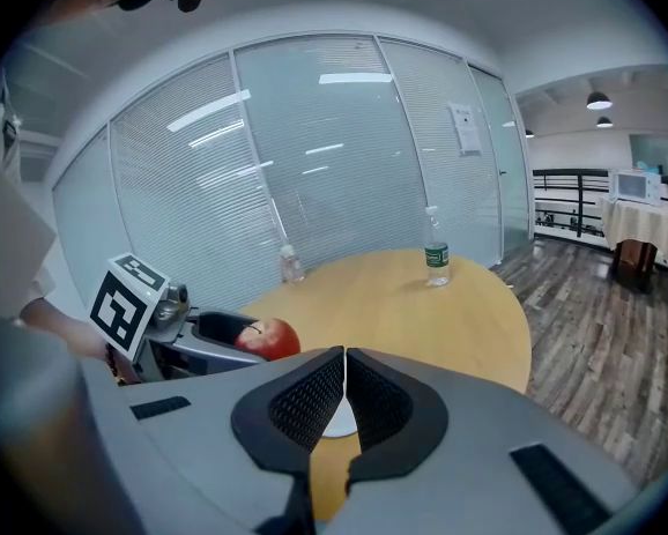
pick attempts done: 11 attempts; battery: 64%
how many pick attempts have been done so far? 11 attempts
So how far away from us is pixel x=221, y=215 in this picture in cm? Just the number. 91.4
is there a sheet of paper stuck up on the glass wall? yes, there is
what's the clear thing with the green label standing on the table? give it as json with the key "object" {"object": "plastic bottle"}
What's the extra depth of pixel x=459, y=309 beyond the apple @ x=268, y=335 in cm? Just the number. 16.9
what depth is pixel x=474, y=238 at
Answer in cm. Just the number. 135.0
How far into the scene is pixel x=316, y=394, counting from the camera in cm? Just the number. 7.5
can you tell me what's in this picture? a gripper reaches over a round wooden table with two bottles on it, with a red apple by a second gripper on the left and glass walls with blinds behind.
